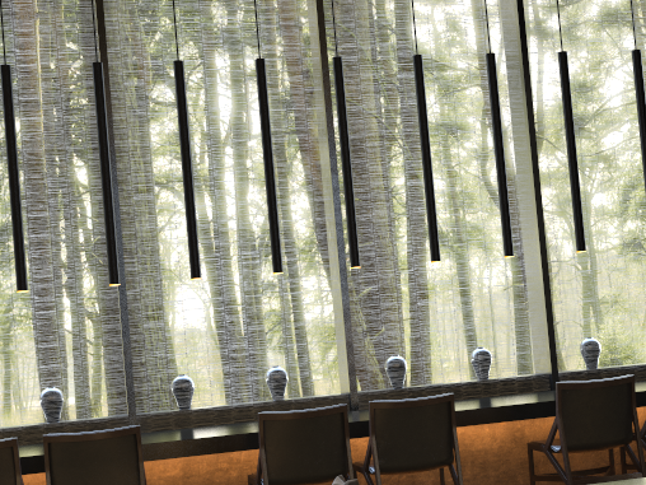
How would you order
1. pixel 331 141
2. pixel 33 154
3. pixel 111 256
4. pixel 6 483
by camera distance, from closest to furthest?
pixel 6 483 < pixel 111 256 < pixel 331 141 < pixel 33 154

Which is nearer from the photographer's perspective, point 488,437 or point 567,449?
point 567,449

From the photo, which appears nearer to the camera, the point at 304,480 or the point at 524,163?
the point at 304,480

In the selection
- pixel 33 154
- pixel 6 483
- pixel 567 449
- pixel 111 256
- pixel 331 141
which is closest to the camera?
pixel 6 483

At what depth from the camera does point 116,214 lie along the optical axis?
7622 mm

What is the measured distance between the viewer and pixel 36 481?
6.20 m

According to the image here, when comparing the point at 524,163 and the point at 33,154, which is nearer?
the point at 524,163

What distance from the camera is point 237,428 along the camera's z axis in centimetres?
658

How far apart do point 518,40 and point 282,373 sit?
118 inches

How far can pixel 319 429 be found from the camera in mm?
5714

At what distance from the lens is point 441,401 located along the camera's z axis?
581 cm

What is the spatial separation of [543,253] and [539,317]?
0.47m

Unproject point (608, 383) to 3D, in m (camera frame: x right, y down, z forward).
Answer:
(1.54, 0.76, 5.96)

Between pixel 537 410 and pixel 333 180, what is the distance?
2.37 m

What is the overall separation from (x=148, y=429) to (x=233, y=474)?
1.36 meters

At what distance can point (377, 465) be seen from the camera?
18.8 feet

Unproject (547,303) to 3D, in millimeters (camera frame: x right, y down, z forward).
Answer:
(1633, 444, 8091)

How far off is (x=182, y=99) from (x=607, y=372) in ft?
12.3

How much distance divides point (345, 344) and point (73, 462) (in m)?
2.71

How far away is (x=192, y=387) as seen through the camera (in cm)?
764

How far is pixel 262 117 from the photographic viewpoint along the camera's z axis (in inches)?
262

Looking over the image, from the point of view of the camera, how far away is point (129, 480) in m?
5.57

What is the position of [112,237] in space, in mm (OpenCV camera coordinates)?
(-1176, -24, 6428)
